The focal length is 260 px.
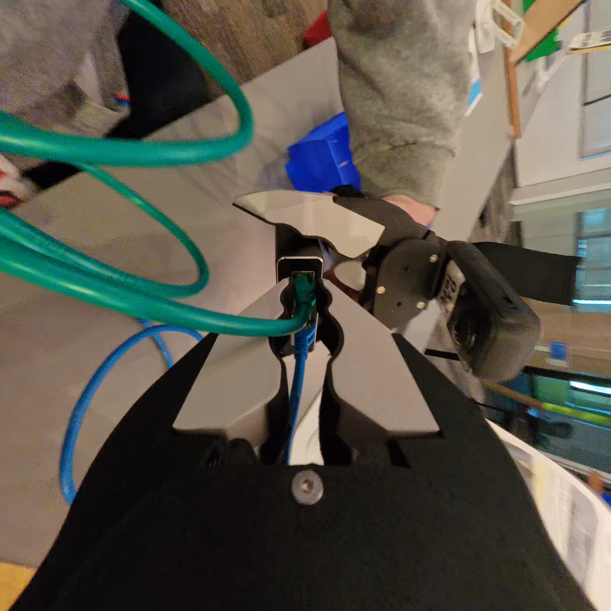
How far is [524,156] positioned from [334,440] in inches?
217.19

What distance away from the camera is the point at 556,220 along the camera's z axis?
427.6cm

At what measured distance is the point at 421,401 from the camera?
0.07 meters

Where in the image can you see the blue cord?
(299,363)

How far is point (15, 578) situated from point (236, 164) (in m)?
0.47

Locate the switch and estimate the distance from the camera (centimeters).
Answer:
(299, 265), 15.3 centimeters

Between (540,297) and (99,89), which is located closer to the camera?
(99,89)

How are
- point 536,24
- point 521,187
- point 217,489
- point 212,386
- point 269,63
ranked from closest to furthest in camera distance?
point 217,489
point 212,386
point 536,24
point 269,63
point 521,187

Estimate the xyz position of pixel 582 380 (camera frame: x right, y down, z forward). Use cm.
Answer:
(148.4, 40.4, 140.6)

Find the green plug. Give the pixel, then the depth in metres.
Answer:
(303, 292), 0.142 metres

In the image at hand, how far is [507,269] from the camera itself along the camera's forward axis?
116.5cm

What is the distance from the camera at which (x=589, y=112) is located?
343.0 cm

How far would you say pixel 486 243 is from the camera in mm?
1377

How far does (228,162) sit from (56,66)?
0.563ft

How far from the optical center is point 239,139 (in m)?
0.10

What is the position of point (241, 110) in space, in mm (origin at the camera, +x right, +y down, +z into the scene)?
(-31, -94, 127)

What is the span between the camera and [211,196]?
337 mm

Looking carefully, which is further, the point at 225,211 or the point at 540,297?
the point at 540,297

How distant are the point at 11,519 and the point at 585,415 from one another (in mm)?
5760

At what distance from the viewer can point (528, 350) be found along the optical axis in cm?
12.9
